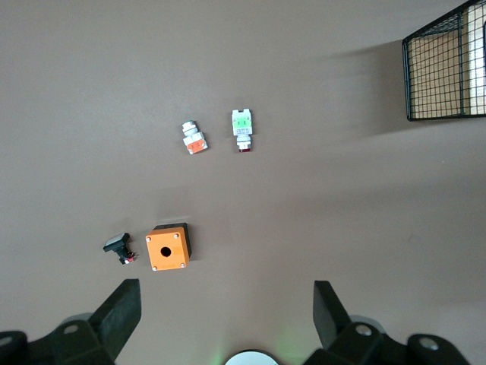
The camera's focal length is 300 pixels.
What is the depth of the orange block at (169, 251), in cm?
62.8
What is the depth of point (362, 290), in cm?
67.0
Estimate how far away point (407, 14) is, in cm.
55.8
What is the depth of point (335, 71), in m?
0.579
